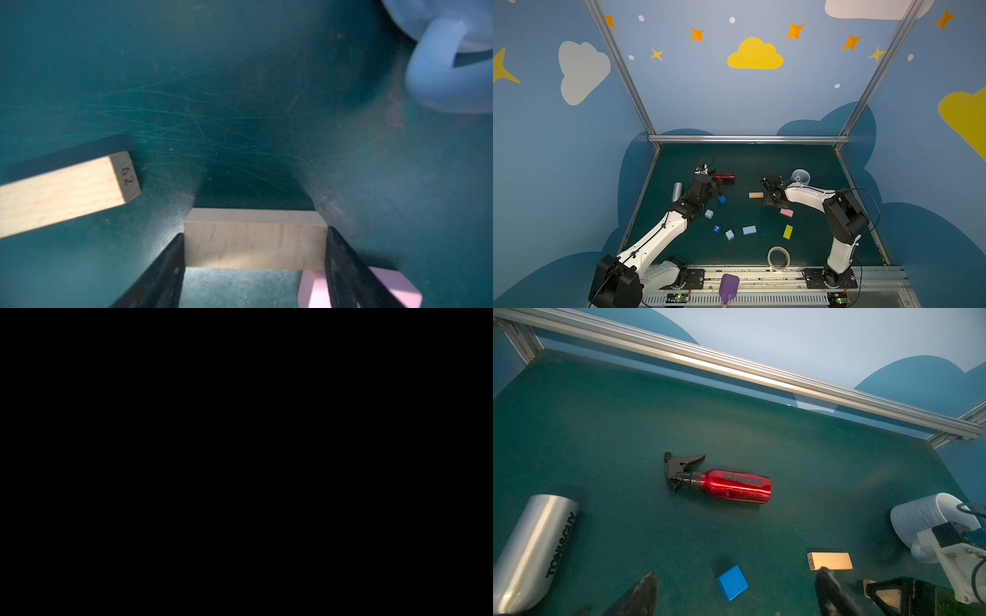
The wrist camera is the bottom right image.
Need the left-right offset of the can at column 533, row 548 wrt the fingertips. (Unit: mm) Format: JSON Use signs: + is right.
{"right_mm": -218}

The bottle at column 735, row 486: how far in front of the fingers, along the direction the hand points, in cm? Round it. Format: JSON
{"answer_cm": 18}

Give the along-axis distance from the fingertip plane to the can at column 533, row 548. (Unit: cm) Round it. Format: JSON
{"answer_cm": 7}

